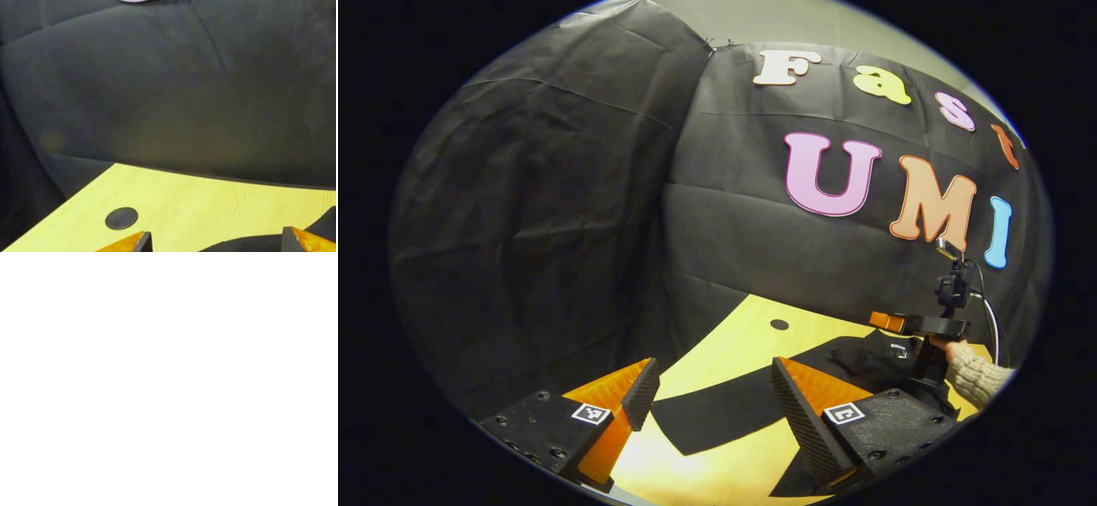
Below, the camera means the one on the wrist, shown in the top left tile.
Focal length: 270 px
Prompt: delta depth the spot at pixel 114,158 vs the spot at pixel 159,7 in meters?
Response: 0.196 metres.

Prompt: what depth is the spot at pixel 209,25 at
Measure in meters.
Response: Approximately 0.386 metres.

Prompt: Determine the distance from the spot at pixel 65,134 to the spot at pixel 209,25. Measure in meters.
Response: Around 0.442 metres, point to point.

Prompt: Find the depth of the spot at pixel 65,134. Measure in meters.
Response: 0.637 metres, roughly.

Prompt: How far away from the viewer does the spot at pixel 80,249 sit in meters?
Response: Close to 0.312 metres.

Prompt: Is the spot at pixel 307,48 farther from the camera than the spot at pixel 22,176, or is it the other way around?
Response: Probably the spot at pixel 22,176.

